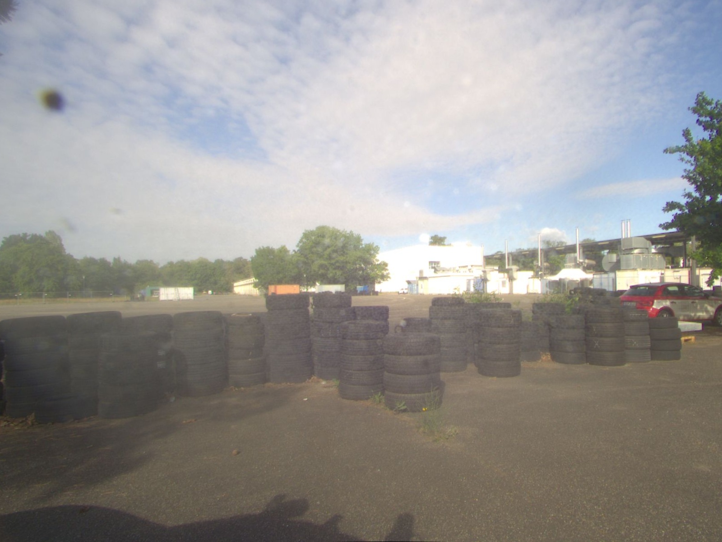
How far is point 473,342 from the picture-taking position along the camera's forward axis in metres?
8.10

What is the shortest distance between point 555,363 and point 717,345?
17.7 feet

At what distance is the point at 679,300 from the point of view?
13.4 meters

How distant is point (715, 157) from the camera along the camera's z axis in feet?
29.7

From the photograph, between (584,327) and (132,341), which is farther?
(584,327)

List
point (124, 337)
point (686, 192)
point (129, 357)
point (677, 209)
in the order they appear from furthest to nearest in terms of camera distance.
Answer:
1. point (686, 192)
2. point (677, 209)
3. point (124, 337)
4. point (129, 357)

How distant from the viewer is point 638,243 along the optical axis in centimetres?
5002

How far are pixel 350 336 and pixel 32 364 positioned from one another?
12.5 ft

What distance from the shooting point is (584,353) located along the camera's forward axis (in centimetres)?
808

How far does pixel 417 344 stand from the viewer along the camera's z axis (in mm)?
4890

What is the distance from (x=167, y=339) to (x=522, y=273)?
239ft

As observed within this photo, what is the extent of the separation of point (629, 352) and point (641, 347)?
0.23 meters

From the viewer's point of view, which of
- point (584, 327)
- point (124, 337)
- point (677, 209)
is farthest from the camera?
point (677, 209)

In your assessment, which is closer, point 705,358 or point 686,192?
point 705,358

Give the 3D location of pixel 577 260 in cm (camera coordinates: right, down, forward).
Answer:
(3048, -137, 6037)

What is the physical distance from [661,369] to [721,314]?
9.29 meters

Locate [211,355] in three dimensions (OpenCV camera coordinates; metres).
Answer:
(-2.03, 1.11, 6.18)

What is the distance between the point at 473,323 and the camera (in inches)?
318

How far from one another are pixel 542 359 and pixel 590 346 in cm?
92

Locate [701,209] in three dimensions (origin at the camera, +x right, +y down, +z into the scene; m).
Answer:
(9.22, -1.61, 11.44)

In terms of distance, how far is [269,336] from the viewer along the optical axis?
688 cm

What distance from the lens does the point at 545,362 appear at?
8.34m

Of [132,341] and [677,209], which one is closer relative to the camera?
[132,341]
